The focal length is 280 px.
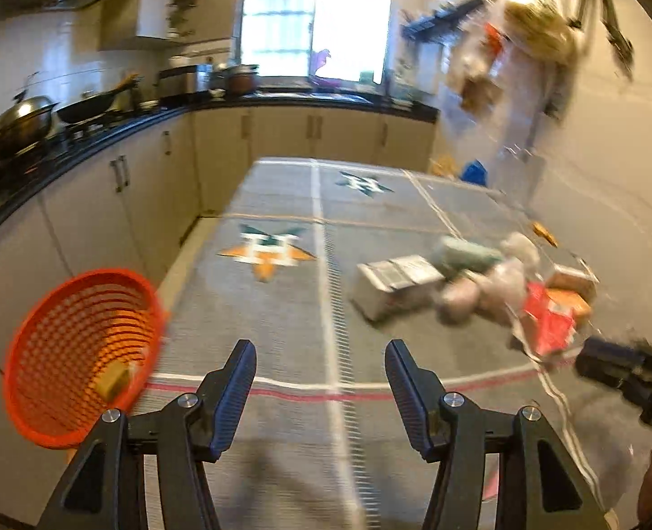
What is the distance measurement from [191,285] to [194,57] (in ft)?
7.074

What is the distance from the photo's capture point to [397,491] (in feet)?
0.402

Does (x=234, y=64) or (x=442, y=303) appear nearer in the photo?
(x=442, y=303)

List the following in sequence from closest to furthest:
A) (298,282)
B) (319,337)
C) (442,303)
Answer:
(319,337) < (442,303) < (298,282)

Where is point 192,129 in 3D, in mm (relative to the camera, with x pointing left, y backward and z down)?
(783, -1361, -806)

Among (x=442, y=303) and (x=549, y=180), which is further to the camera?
(x=549, y=180)

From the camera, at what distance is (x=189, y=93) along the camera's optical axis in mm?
1216

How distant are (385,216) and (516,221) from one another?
32.3cm

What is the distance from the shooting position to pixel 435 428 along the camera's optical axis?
0.205 ft

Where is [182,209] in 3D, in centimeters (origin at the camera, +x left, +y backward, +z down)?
(81.5, -140.6, -32.3)

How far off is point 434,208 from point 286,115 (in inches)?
48.92

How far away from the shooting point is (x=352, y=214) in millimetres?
395

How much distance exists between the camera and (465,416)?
63 mm

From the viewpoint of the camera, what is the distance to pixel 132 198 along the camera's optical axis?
89.5 cm

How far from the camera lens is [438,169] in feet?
3.196

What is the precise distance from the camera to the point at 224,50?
1.465 m

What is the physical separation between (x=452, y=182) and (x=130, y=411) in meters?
0.703

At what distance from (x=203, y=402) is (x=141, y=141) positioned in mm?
1230

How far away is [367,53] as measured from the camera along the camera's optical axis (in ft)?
5.269

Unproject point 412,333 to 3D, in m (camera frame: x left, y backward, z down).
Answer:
(-0.076, -0.230, 0.060)

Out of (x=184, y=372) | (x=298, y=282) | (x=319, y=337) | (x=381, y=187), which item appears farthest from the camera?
(x=381, y=187)

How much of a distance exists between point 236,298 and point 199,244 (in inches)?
56.29

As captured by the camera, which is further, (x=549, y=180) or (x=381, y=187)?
(x=549, y=180)
